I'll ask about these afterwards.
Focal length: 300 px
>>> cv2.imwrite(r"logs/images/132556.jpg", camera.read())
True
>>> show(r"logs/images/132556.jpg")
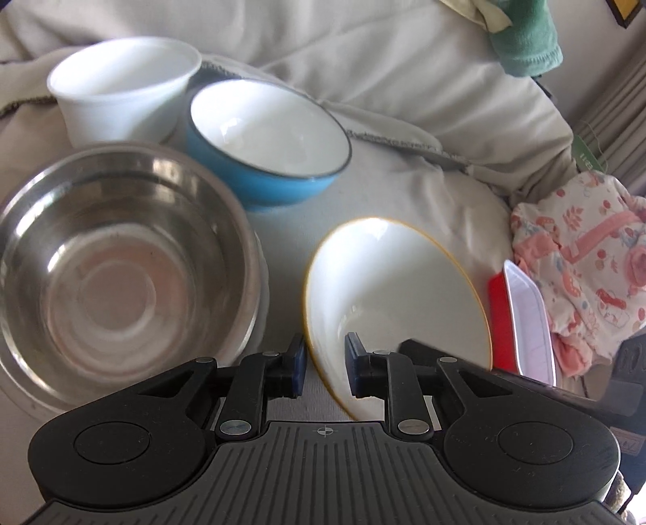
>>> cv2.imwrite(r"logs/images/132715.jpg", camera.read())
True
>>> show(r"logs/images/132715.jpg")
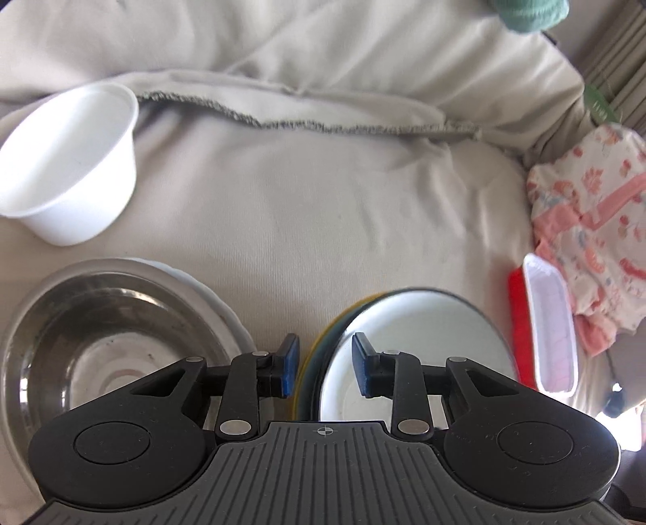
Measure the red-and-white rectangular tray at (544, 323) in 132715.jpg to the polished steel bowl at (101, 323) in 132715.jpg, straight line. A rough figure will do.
484 mm.
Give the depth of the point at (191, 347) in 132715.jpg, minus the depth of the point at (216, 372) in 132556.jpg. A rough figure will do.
76 mm.
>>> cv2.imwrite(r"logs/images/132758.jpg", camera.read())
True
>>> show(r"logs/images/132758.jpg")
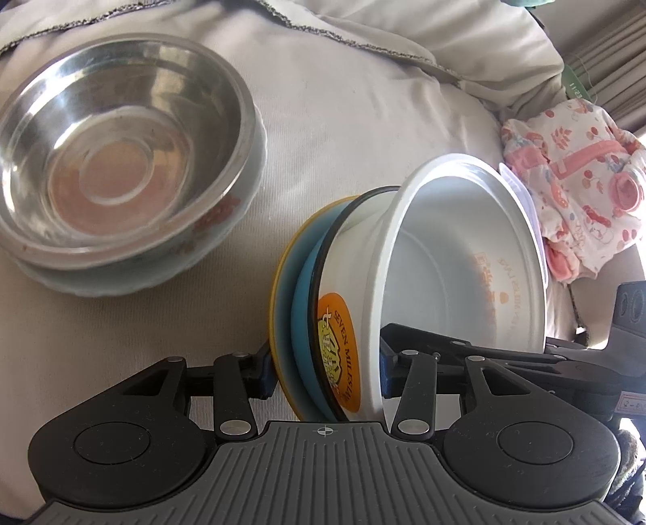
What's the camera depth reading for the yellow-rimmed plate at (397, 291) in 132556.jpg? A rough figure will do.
203 mm.
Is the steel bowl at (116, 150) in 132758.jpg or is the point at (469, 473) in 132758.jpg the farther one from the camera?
The steel bowl at (116, 150) in 132758.jpg.
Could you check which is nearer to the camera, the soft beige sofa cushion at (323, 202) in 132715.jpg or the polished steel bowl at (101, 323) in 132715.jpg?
The polished steel bowl.
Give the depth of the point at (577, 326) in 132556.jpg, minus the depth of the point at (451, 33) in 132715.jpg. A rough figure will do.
62 mm.
